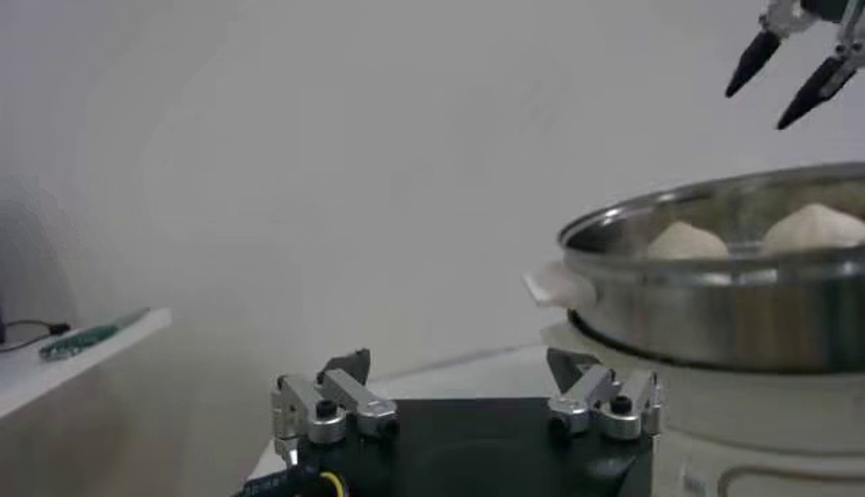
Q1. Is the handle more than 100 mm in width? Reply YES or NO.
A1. NO

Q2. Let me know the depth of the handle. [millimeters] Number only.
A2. 353

